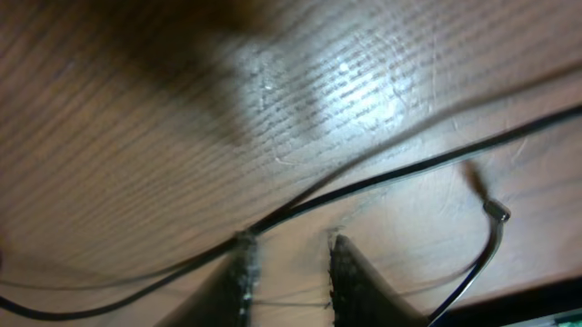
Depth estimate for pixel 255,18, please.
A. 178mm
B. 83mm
B

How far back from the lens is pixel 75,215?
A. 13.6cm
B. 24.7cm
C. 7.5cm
A

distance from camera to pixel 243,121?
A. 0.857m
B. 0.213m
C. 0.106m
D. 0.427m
C

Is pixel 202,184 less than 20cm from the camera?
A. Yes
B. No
A

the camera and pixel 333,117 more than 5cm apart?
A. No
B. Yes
B

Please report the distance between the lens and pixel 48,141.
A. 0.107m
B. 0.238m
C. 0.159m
A

